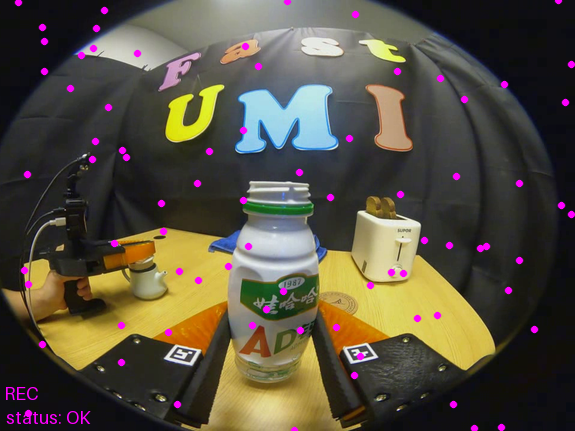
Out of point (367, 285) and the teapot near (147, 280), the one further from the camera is point (367, 285).
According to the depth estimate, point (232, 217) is sixty-seven centimetres from the camera.
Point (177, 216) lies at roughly seventy centimetres from the camera.
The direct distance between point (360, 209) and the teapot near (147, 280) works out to sixty centimetres.
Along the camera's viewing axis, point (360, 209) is fifty-eight centimetres out.
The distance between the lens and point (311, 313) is ten centimetres.
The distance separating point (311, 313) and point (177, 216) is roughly seventy-six centimetres.
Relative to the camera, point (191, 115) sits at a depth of sixty-two centimetres.
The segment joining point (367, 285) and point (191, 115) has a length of eighty-nine centimetres.
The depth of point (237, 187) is sixty-four centimetres.
